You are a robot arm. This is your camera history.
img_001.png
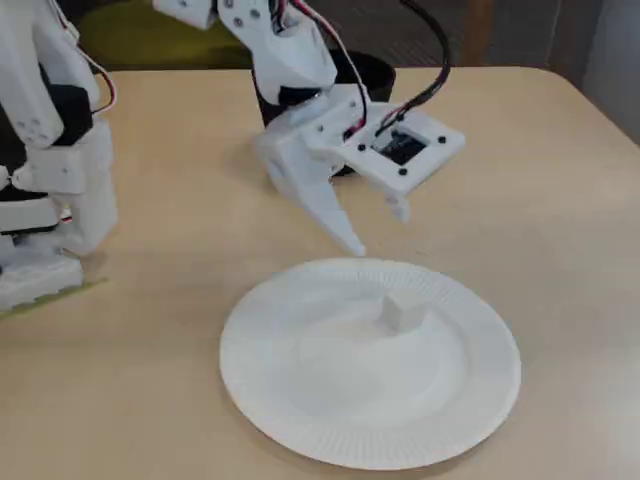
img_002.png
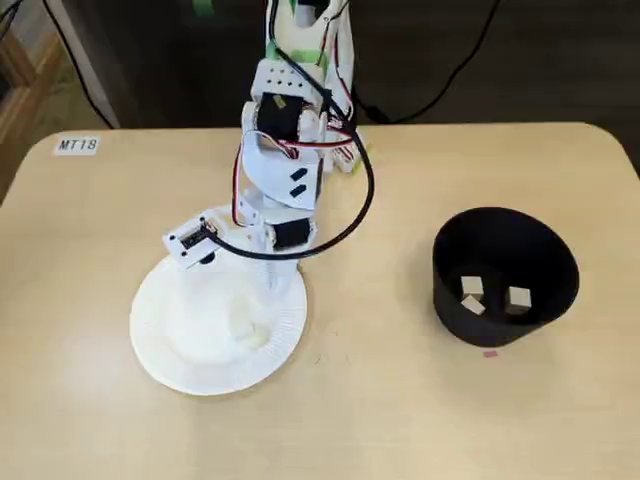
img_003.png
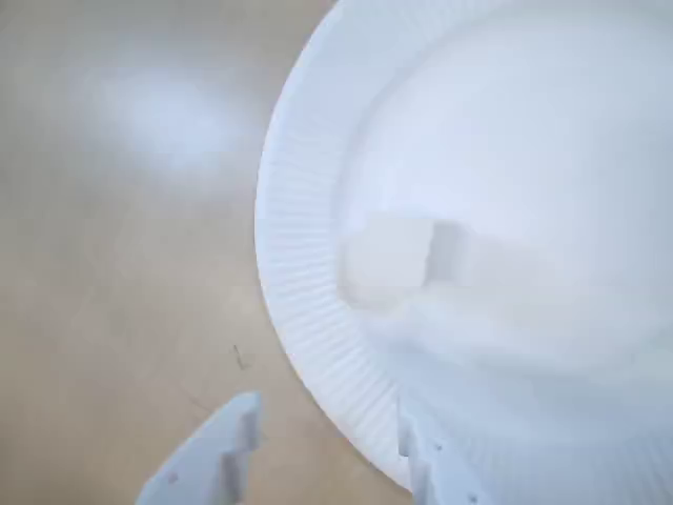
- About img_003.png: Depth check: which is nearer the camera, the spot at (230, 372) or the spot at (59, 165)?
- The spot at (230, 372)
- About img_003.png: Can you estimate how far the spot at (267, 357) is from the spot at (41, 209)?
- About 16.3 centimetres
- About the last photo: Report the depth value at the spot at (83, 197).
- About 20.7 centimetres
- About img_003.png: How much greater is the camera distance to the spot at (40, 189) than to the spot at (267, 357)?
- About 3.9 centimetres
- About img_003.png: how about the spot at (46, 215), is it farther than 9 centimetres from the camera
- Yes
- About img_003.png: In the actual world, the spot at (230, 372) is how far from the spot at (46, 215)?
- About 14.6 centimetres
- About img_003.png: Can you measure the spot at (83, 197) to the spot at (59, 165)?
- About 2.6 centimetres
